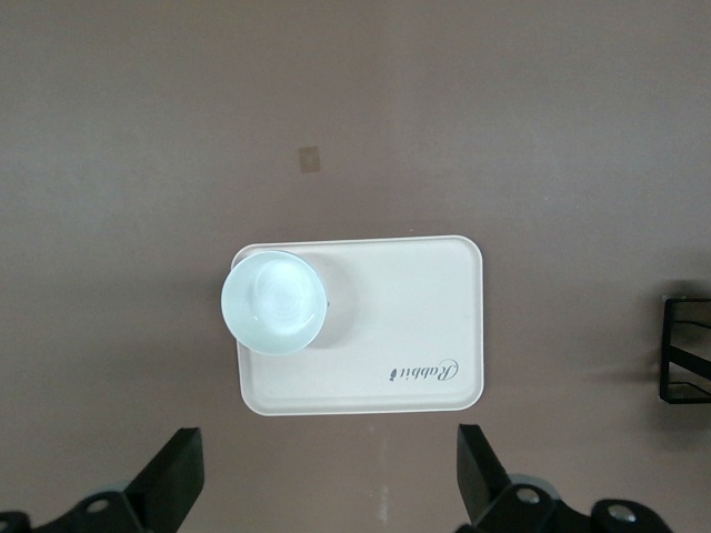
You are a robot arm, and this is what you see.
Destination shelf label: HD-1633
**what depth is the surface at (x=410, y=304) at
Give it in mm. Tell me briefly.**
533mm.

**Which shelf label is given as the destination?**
The destination shelf label is HD-1633.

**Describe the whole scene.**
A white rectangular tray with a pale blue bowl at its left end sits on a plain brownish-grey surface. Black gripper parts reach in from the bottom left and bottom right, and part of a black frame-like object shows at the right edge.

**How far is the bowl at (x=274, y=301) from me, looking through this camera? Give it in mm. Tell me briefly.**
Estimated at 523mm.

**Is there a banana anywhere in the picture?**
No, there is no banana in the picture.

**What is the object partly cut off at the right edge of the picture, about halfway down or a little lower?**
A black frame-like object

